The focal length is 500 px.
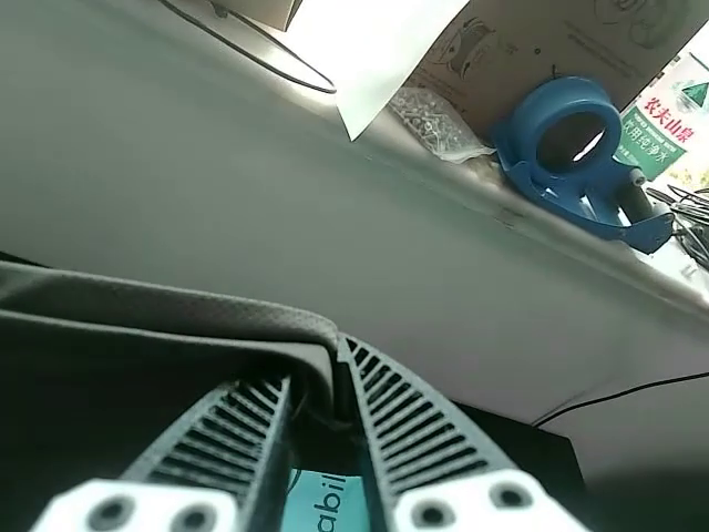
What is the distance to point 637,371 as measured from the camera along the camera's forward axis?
0.569 metres

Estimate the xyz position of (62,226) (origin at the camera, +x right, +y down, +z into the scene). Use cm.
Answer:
(-25.3, -2.9, 44.6)

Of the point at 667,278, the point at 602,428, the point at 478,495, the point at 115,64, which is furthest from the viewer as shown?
the point at 602,428

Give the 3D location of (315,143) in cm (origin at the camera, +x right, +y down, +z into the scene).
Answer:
(-2.6, -8.7, 37.9)

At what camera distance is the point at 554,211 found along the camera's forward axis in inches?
15.85

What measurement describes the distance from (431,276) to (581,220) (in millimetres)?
138

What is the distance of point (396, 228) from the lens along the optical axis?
1.437 ft

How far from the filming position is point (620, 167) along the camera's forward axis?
437mm

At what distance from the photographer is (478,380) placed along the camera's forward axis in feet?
1.922

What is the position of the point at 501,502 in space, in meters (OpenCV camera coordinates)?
(0.023, 0.037, 0.076)

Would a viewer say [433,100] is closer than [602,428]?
Yes

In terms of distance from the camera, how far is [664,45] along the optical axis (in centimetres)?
37.0

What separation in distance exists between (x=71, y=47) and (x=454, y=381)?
1.604 ft

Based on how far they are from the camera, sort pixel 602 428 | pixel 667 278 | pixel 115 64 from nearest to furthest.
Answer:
pixel 115 64
pixel 667 278
pixel 602 428

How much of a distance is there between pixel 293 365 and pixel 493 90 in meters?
0.349

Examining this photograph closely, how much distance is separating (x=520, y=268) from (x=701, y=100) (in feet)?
0.663

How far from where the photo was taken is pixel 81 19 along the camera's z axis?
0.326m

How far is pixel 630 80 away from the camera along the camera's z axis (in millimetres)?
390

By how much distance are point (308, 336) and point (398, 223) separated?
1.038ft

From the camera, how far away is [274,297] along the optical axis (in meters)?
0.500

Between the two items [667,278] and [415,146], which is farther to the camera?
[667,278]

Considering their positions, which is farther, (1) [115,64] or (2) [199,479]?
(1) [115,64]

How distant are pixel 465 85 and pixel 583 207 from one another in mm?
139
